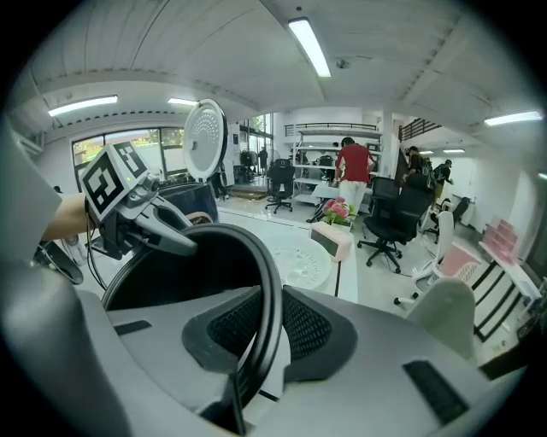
[INFO] the surface at column 366, row 263 z distance from camera (feet): 4.5
[INFO] how much farther the surface at column 279, row 215 is than the surface at column 190, row 125 (feet): 7.9
[INFO] the surface at column 369, row 241 depth estimate (feet): 5.8
